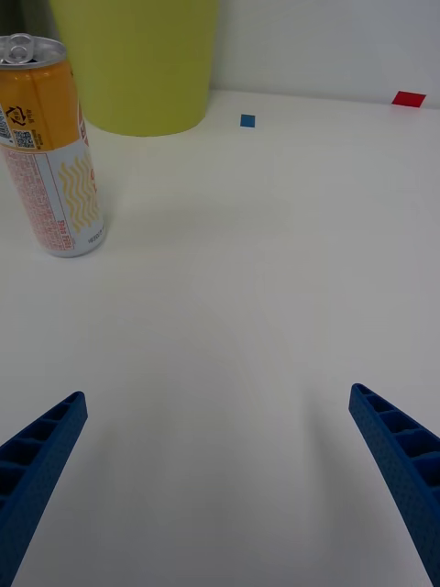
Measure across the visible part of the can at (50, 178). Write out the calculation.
Physical size ≈ 13.8 cm
Opposite edges: (22, 34), (66, 257)
Size in the image = √((66 - 22)² + (257 - 34)²) = 227 px
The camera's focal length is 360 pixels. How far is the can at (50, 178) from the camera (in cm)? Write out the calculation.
Depth = focal length · physical size / size in the image = 360 · 13.8 / 227 = 21.9 cm
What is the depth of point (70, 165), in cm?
22.3
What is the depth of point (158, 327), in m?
0.239
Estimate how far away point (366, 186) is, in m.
0.378
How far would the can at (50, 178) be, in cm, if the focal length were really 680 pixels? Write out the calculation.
Depth = focal length · physical size / size in the image = 680 · 13.8 / 227 = 41.3 cm
